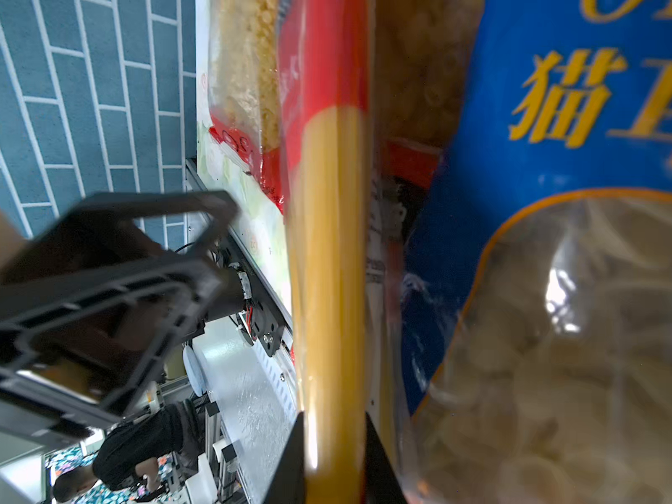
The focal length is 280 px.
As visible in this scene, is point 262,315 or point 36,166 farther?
point 36,166

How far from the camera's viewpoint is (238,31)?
0.215 m

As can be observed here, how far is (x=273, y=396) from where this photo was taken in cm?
40.0

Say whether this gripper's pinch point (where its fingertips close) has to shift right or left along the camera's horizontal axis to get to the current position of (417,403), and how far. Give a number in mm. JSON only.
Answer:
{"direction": "right", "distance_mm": 38}

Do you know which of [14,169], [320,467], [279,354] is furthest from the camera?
[14,169]

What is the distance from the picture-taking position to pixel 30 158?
1.374ft

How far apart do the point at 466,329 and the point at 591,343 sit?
0.105 ft

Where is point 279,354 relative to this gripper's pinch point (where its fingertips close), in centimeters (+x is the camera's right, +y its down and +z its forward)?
(-6.9, 6.9, 26.5)

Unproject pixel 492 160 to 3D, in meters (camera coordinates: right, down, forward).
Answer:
(0.041, -0.022, 0.076)

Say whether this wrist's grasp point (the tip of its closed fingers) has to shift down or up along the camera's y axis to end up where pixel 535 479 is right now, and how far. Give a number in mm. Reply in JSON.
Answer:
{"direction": "down", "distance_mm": 17}

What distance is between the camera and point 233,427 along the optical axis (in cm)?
60.6

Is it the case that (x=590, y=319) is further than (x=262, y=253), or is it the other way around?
(x=262, y=253)

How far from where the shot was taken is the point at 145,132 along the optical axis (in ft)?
1.613

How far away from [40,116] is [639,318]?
2.054 ft

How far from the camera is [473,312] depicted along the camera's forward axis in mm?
95

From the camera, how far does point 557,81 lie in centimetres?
6.4

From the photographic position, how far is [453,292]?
99mm

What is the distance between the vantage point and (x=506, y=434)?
0.098 metres

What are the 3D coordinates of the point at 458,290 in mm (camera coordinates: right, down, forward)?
(42, 12, 97)

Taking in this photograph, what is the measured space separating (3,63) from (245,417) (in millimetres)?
593

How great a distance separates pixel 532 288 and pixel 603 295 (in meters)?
0.015

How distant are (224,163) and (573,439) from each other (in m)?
0.430

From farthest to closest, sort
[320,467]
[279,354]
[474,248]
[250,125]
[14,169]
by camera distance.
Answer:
[14,169] → [279,354] → [250,125] → [474,248] → [320,467]

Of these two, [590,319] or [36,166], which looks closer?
[590,319]

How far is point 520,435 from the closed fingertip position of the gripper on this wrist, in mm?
65

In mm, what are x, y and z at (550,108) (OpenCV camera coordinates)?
(47, -30, 65)

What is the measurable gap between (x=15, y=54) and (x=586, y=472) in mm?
628
